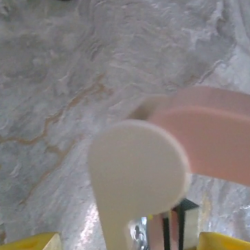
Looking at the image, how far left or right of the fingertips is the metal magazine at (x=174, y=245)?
0.014 m to the right
